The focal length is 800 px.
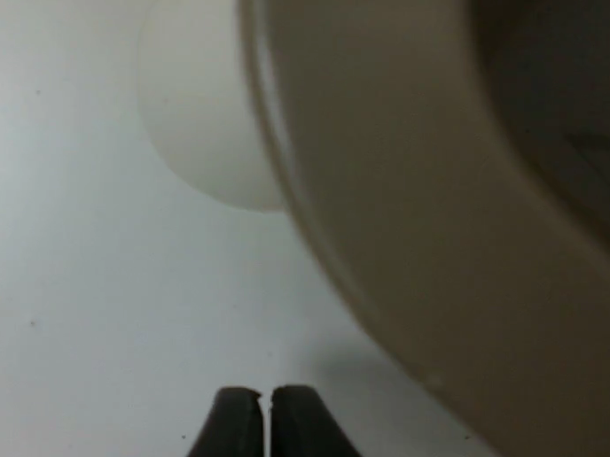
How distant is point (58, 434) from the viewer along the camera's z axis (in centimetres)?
13.8

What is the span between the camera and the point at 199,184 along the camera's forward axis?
134mm

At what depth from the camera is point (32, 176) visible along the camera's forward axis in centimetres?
13.3

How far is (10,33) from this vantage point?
0.13 metres

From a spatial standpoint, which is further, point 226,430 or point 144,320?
point 144,320

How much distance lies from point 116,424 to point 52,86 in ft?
0.20

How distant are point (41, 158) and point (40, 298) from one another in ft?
0.08

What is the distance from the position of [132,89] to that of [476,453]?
8.6cm

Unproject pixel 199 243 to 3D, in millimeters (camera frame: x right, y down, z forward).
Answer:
(-18, 3, 136)

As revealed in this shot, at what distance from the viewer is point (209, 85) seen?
0.13m

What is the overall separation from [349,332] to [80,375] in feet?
0.15

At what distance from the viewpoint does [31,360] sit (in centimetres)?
13.6

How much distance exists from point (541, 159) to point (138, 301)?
0.07 metres

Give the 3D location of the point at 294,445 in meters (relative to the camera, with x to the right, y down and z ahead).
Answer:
(-0.001, 0.026, 0.096)

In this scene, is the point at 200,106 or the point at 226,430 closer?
the point at 226,430

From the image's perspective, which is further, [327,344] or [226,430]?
[327,344]

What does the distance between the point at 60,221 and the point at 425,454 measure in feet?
0.25

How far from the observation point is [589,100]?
0.450ft

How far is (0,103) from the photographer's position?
132 mm

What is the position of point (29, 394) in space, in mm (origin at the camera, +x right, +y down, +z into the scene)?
(-48, 29, 137)

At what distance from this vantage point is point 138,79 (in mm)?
132
